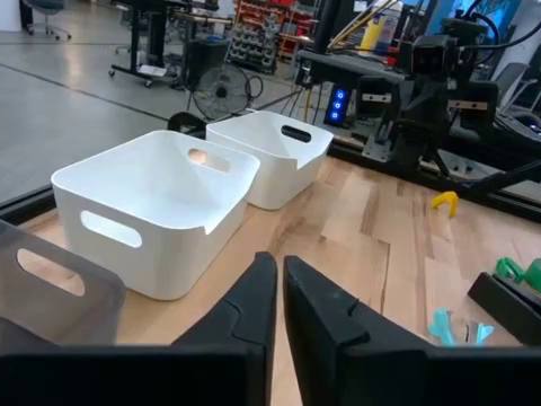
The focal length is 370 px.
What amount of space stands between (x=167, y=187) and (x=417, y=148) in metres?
0.486

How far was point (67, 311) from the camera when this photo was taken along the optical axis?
0.261 metres

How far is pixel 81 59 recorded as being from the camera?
362.6cm

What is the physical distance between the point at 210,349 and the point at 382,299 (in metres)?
0.391

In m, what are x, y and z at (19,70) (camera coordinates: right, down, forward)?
(-2.143, -1.133, 2.965)

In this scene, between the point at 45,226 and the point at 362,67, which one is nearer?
the point at 45,226

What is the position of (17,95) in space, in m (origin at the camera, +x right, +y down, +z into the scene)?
(-1.833, -0.781, 2.512)

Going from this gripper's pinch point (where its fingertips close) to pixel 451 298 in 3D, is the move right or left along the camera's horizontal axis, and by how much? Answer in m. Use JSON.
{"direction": "right", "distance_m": 0.202}

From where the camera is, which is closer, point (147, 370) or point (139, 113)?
point (147, 370)

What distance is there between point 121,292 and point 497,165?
95.0 cm

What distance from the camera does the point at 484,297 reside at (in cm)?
41.9

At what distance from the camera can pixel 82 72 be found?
3.243m

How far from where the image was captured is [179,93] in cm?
335.5

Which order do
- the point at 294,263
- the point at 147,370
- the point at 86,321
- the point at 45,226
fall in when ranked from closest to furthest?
the point at 147,370 < the point at 294,263 < the point at 86,321 < the point at 45,226

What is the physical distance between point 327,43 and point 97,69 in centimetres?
304.5

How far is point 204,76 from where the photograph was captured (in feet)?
10.760

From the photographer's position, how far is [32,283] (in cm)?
26.3

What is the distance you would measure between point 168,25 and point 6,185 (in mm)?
2536

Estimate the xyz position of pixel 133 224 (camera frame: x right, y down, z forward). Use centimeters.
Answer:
(-10.7, 1.7, 27.9)

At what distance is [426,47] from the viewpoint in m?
0.513

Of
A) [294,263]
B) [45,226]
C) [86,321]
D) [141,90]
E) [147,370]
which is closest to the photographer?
[147,370]

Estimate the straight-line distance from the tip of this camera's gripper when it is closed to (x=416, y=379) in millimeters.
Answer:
71

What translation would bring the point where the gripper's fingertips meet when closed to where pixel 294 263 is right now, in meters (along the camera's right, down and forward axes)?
(0.004, -0.004, -0.011)

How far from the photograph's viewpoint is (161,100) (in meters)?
3.057

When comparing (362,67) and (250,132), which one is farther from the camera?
(362,67)

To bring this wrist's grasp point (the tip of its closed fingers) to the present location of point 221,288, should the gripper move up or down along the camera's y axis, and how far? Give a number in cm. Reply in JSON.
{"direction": "down", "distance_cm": 6.1}
